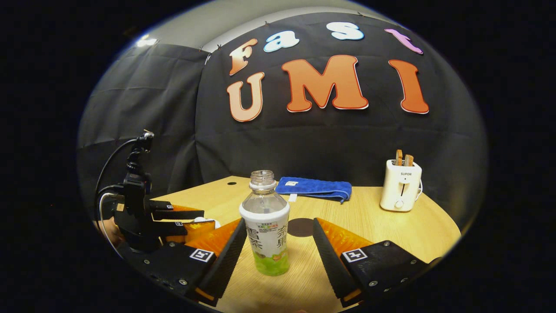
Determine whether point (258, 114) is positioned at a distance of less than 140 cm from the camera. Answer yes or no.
Yes
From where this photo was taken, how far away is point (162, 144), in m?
About 0.668 m
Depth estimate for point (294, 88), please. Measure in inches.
About 19.8 in
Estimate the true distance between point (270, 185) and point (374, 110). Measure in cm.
About 48.2 cm
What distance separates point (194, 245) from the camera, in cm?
About 7.7 cm
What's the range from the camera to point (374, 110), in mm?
About 379 mm
